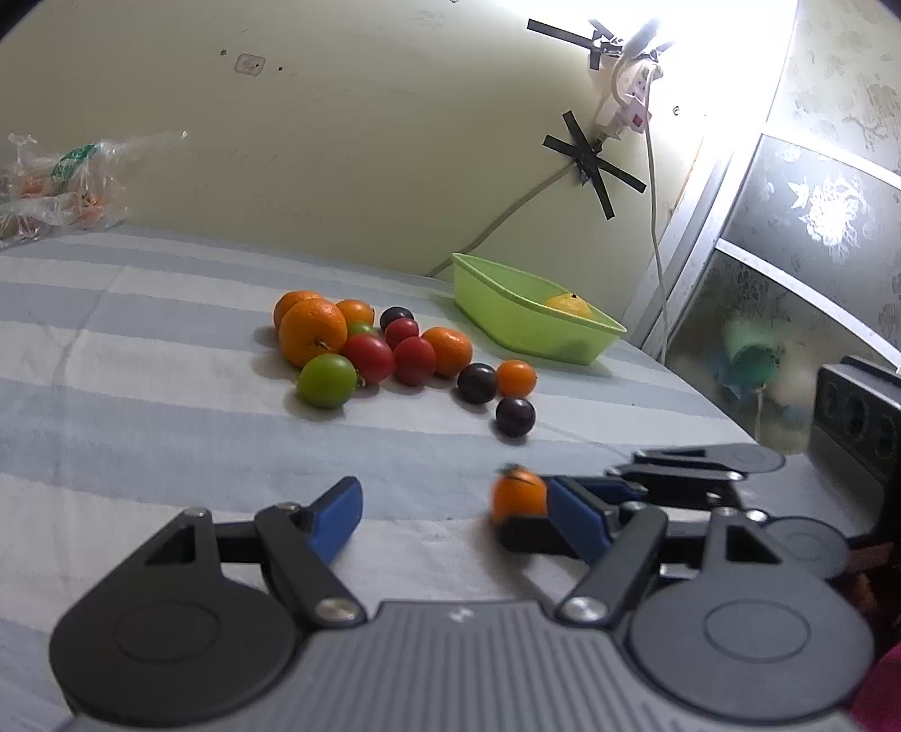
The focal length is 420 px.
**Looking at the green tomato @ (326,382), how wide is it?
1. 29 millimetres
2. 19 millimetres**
1

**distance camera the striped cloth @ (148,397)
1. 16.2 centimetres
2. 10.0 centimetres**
1

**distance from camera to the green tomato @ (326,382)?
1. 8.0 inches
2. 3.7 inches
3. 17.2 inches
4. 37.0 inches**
1

